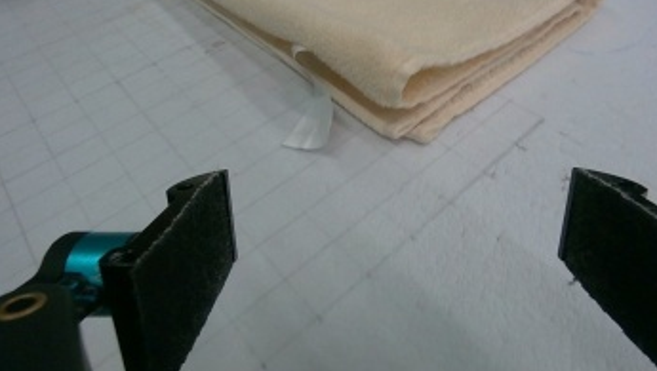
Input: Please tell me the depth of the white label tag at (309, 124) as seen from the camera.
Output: 21.0 centimeters.
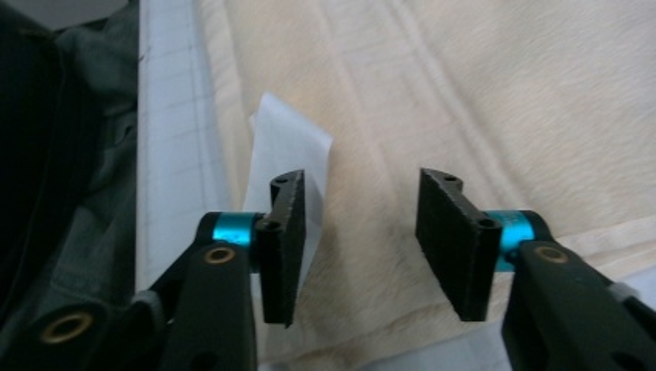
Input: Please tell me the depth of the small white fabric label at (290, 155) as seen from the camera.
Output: 12.9 centimeters.
